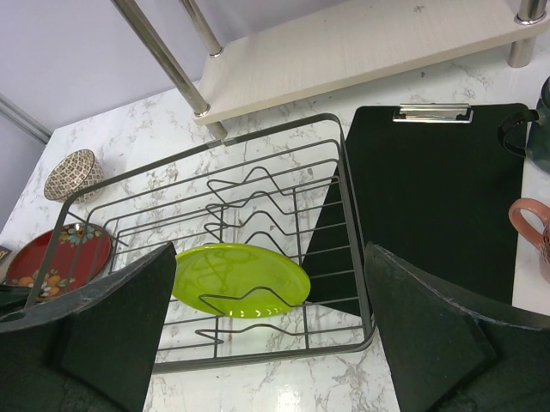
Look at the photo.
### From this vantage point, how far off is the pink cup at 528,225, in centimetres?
31.5 cm

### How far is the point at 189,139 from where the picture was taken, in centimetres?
63.9 cm

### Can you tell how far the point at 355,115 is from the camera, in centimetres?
51.1 cm

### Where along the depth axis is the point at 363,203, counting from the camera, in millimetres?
429 mm

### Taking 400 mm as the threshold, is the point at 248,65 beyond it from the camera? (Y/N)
Y

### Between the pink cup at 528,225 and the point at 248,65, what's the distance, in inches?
18.3 in

